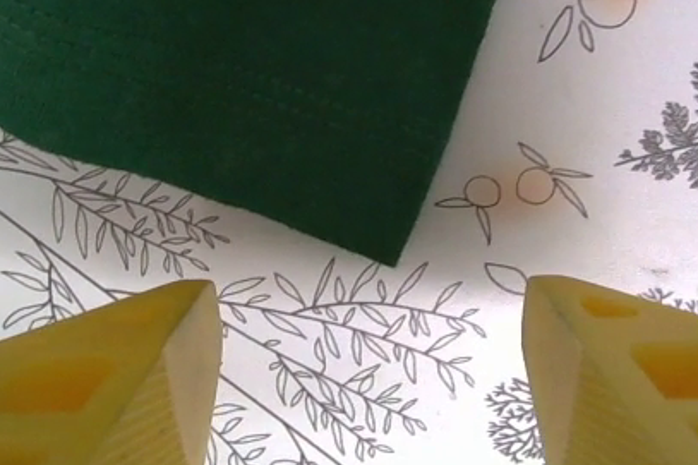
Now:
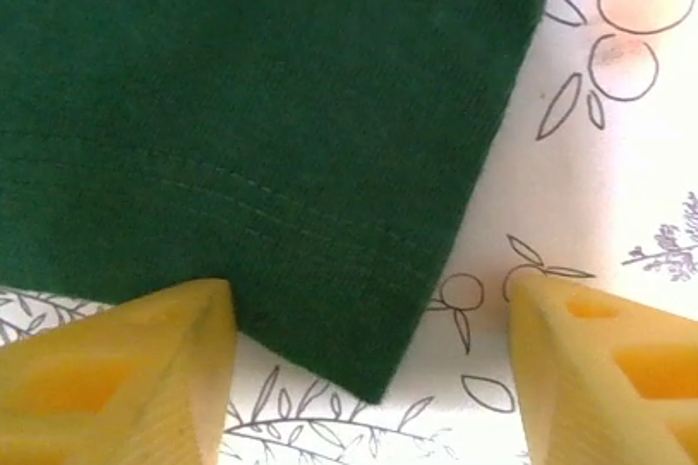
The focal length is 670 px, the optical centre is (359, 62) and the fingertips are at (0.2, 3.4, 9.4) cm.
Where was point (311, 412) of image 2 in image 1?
[361, 297]
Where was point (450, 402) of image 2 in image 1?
[475, 286]
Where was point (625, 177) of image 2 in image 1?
[612, 91]
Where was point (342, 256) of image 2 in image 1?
[361, 144]
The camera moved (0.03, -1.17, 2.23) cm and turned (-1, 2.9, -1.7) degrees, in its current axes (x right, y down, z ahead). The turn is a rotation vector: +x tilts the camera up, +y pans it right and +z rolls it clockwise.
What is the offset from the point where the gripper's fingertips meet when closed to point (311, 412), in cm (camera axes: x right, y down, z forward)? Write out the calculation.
Match in image 1: (361, 297)
Lens distortion: small
Without the rotation = (361, 297) rotated by (1, -2.9, 1.7) degrees = (320, 284)
Shift in y = 284 - 412 = -128 px
Pixels from centre = 284 - 62 = 222 px
Depth = (focal length × move down - pixels from centre × move ahead) / shift = (670 × (-1.17) - 222 × 2.23) / (-128) = (-783.9 - 495.06) / (-128) = -1278.96 / (-128) = 10.0 cm
Right of the camera = (x - centre x) × depth / focal length = (311 - 359) × 10.0 / 670 = -0.7 cm
Down from the camera = (y - centre y) × depth / focal length = (412 - 62) × 10.0 / 670 = 5.2 cm
Offset = (right, down, depth) - fingertips = (-0.7, 5.2, 10.0) - (0.2, 3.4, 9.4) = (-0.9, 1.8, 0.6) cm
If I closed now, would that point be between the fingertips? no
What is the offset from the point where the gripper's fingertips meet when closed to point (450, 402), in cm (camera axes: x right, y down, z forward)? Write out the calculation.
Match in image 1: (475, 286)
Lens distortion: small
Without the rotation = (475, 286) rotated by (1, -2.9, 1.7) degrees = (433, 274)
Shift in y = 274 - 402 = -128 px
Pixels from centre = 274 - 62 = 212 px
Depth = (focal length × move down - pixels from centre × move ahead) / shift = (670 × (-1.17) - 212 × 2.23) / (-128) = (-783.9 - 472.76) / (-128) = -1256.66 / (-128) = 9.8 cm
Right of the camera = (x - centre x) × depth / focal length = (450 - 359) × 9.8 / 670 = 1.3 cm
Down from the camera = (y - centre y) × depth / focal length = (402 - 62) × 9.8 / 670 = 5.0 cm
Offset = (right, down, depth) - fingertips = (1.3, 5.0, 9.8) - (0.2, 3.4, 9.4) = (1.1, 1.6, 0.4) cm
If I closed now, would that point be between the fingertips? maybe
